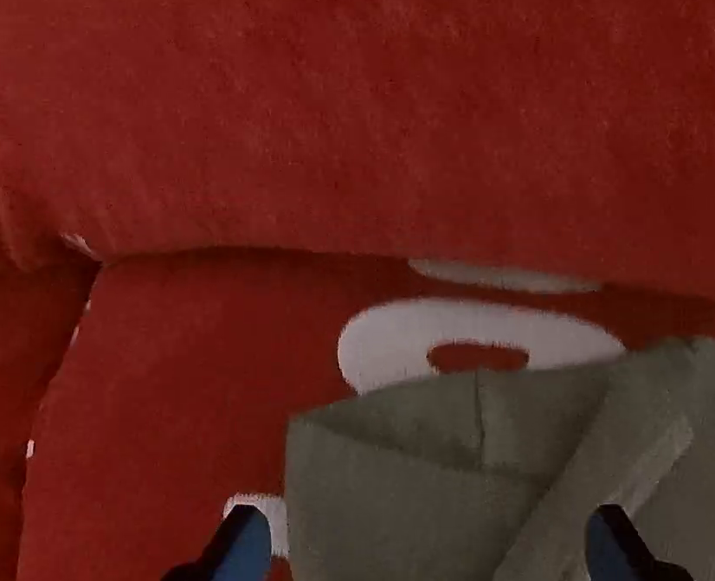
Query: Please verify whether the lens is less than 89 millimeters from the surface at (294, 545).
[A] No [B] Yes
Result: A
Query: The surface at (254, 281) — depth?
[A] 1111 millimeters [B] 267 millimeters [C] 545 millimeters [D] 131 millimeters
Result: B
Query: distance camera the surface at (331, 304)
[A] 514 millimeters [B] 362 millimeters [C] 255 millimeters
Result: C
